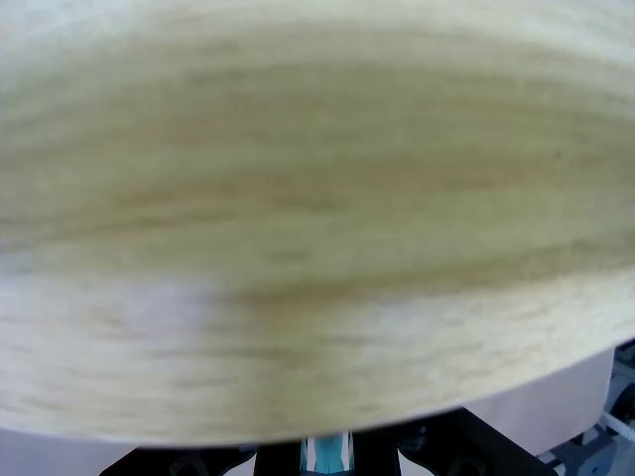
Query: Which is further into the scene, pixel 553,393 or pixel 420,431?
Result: pixel 553,393
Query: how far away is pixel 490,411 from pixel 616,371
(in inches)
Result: 60.0
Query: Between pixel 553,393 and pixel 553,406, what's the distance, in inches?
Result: 1.0
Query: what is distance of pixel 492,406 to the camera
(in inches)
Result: 15.9
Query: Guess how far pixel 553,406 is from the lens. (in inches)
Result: 16.5
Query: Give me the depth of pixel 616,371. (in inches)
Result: 49.0
